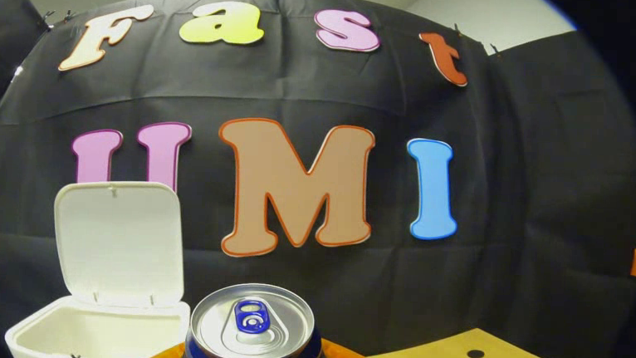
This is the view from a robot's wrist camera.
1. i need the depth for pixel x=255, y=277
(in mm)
488
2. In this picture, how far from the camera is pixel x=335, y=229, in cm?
54.9
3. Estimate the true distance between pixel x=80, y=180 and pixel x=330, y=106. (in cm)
59.6
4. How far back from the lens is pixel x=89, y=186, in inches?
9.3
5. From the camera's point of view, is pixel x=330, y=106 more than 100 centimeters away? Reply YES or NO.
NO.
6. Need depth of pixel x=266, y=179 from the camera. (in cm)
49.2
